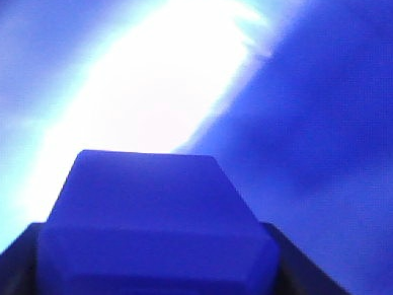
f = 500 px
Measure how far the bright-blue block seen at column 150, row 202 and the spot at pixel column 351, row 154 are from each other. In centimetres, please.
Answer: around 10.3 centimetres
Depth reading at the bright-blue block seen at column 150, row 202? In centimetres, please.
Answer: around 10.5 centimetres
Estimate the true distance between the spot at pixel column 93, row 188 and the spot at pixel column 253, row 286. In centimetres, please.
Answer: around 4.2 centimetres
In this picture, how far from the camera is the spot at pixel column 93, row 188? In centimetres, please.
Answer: around 11.0 centimetres
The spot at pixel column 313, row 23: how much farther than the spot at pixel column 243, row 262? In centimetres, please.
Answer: around 10.0 centimetres
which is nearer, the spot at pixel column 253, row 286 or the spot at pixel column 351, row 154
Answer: the spot at pixel column 253, row 286
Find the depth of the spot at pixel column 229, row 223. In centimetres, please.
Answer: around 9.8 centimetres
